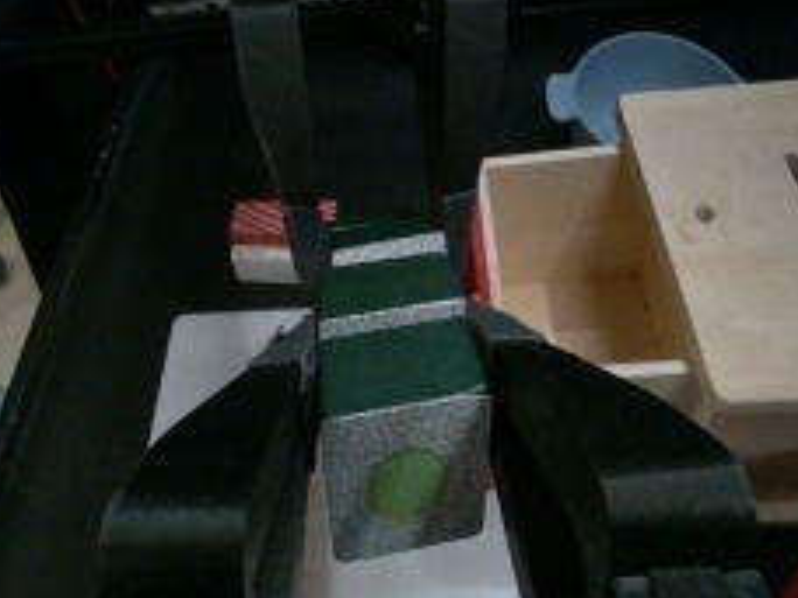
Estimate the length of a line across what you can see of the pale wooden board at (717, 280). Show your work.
Physical size ~ 15.1 cm
Edge pixels: (717, 89), (717, 400)
Apparent size = 400 - 89 = 311 px
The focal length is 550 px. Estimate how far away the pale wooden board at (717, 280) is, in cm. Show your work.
Depth = focal length * physical size / apparent size = 550 * 15.1 / 311 = 26.7 cm
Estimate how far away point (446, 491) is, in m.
0.12
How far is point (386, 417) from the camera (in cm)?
11.1
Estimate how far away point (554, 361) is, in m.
0.11
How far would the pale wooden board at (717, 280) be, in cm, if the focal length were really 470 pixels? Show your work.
Depth = focal length * physical size / apparent size = 470 * 15.1 / 311 = 22.8 cm
